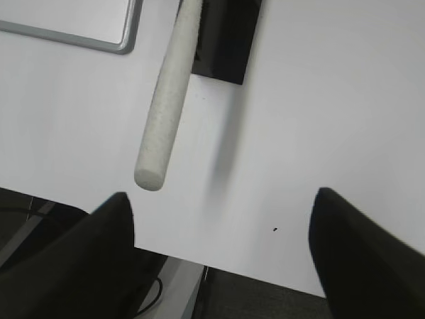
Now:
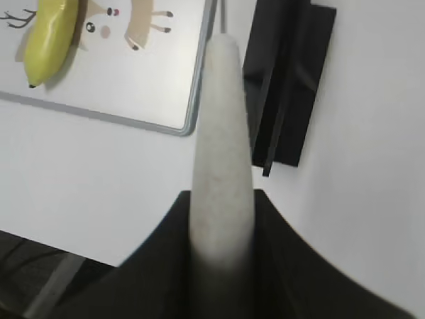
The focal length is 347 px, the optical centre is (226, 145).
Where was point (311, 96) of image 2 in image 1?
[254, 11]
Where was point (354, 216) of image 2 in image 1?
[298, 136]
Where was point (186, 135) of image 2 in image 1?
[123, 53]
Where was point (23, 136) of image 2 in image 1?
out of view
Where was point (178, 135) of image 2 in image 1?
[115, 53]
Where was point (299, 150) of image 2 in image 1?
[243, 68]
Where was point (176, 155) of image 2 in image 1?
[113, 75]
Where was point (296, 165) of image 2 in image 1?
[240, 83]
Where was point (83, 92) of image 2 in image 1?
[11, 5]
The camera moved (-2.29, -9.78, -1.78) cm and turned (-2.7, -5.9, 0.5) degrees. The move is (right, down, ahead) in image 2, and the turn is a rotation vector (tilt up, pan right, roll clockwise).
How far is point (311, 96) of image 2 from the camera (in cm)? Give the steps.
In image 1: (254, 11)
Lens distortion: small
Corrected for the turn = (254, 11) rotated by (2.7, 5.9, -0.5) degrees = (290, -11)
Shift in y = -11 - 96 = -107 px
Pixels from centre = -11 - 145 = -156 px
Depth = (focal length * move down - pixels from centre * move ahead) / shift = (347 * (-9.78) - (-156) * (-1.78)) / (-107) = (-3393.66 - 277.68) / (-107) = -3671.34 / (-107) = 34.3 cm
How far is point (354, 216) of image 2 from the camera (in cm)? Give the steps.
In image 1: (298, 136)
Lens distortion: small
Corrected for the turn = (298, 136) rotated by (2.7, 5.9, -0.5) degrees = (336, 118)
Shift in y = 118 - 216 = -98 px
Pixels from centre = 118 - 145 = -27 px
Depth = (focal length * move down - pixels from centre * move ahead) / shift = (347 * (-9.78) - (-27) * (-1.78)) / (-98) = (-3393.66 - 48.06) / (-98) = -3441.72 / (-98) = 35.1 cm
